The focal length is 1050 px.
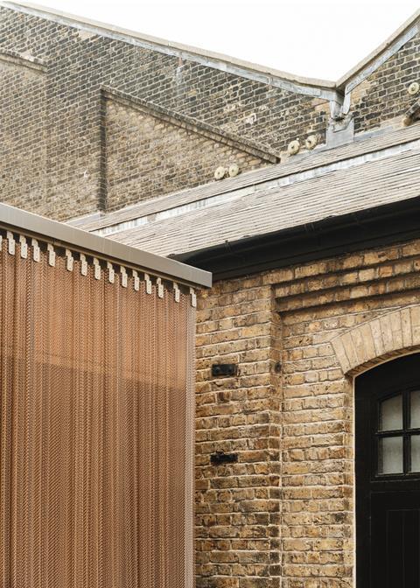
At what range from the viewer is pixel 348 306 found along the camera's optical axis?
804 cm

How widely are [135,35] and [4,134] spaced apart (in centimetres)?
317

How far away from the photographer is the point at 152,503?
24.3ft

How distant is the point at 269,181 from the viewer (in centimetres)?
1092

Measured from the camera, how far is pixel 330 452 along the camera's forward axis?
7863 millimetres

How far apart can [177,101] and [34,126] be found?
3081 millimetres

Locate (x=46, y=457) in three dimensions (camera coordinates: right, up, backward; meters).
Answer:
(-1.03, -1.03, -6.63)

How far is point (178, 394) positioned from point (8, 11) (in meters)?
11.3

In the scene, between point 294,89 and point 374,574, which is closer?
point 374,574

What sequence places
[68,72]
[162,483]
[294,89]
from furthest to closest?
[68,72]
[294,89]
[162,483]

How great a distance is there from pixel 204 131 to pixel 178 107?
2.08 ft

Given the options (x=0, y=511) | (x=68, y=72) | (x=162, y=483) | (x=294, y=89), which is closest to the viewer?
(x=0, y=511)

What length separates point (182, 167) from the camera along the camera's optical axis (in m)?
14.2

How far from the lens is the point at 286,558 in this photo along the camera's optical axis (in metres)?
7.96

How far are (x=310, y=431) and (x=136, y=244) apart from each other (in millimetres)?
2729

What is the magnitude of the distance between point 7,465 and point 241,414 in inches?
94.8

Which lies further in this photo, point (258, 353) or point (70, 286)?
point (258, 353)

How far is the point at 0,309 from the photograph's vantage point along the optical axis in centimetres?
646

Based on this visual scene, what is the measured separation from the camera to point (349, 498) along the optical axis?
7.79 m

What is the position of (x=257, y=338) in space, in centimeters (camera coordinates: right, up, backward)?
(38, -35, -831)

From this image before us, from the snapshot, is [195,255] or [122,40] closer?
[195,255]

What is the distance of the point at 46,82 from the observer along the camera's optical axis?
647 inches

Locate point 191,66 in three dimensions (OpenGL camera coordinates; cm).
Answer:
(-26, 312, -1438)
